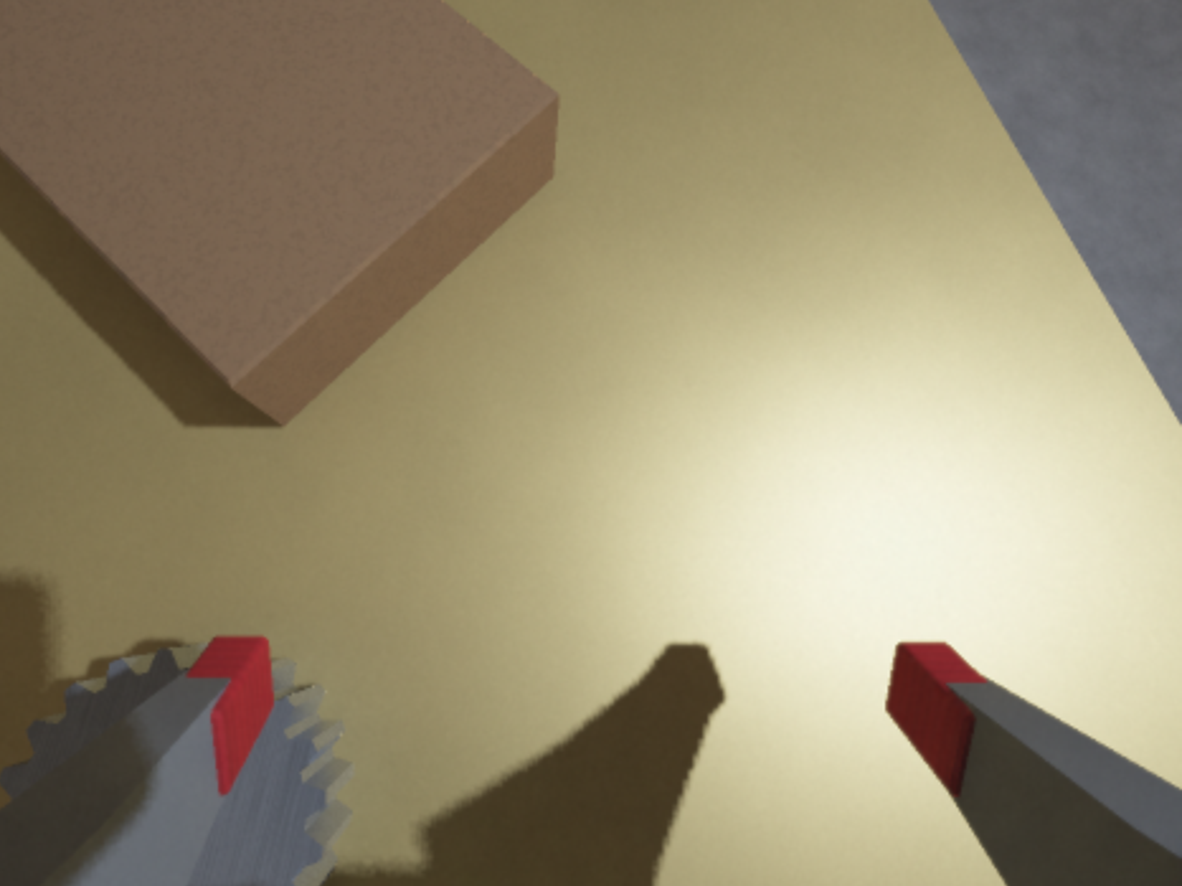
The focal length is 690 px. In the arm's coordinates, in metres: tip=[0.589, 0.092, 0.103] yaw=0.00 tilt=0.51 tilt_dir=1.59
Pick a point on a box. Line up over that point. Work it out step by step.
Box: pixel (237, 123)
Spot straight below the gripper: (566, 653)
Offset right in the image ≈ -0.063 m
Offset up in the image ≈ 0.095 m
Image right, in the arm's axes = (cos(yaw), sin(yaw)) = (cos(0.00), sin(0.00)) = (1.000, 0.000)
Image up, in the arm's axes = (-sin(yaw), cos(yaw)) = (0.000, 1.000)
Move = offset right × image right + offset up × image up = -0.063 × (1.000, 0.000) + 0.095 × (0.000, 1.000) = (-0.063, 0.095) m
New position = tip + move = (0.589, 0.092) + (-0.063, 0.095) = (0.526, 0.187) m
Distance to move = √((-0.063)² + 0.095²) = 0.114 m
Lined up before moving (within 0.02 m)? 0.114 ≥ 0.02, so no
